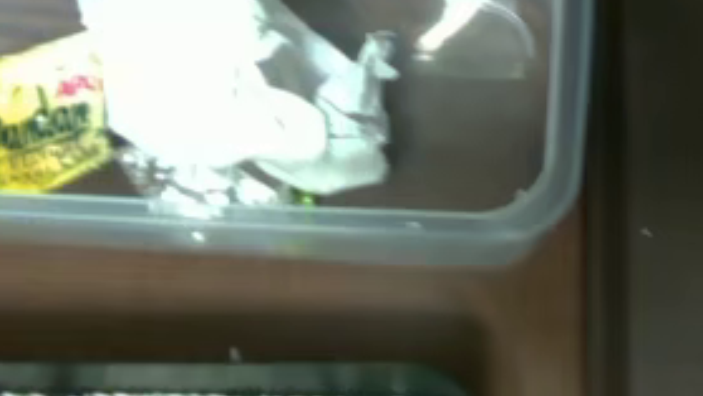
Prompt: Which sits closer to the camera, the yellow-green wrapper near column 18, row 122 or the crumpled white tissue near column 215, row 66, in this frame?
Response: the crumpled white tissue

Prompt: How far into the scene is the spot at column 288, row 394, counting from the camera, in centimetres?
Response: ~29.7 centimeters

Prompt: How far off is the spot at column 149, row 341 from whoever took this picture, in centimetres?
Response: ~31.9 centimeters

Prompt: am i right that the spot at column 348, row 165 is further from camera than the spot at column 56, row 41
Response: no

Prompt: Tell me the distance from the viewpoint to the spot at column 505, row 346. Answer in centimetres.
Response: ~28.6 centimeters

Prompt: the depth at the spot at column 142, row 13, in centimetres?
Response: ~28.0 centimeters

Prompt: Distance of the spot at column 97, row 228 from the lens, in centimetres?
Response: ~26.0 centimeters

